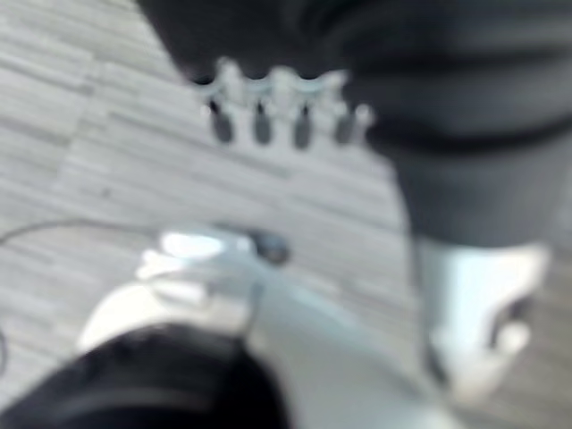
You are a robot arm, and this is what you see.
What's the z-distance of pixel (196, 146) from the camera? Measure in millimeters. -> 568 millimeters
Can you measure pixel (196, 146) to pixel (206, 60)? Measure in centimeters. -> 51.4 centimeters
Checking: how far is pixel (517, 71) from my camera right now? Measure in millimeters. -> 74 millimeters
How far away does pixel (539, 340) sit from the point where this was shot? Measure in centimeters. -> 61.0 centimeters
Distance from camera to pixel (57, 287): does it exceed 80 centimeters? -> no
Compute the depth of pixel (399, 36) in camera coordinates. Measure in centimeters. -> 8.1 centimeters
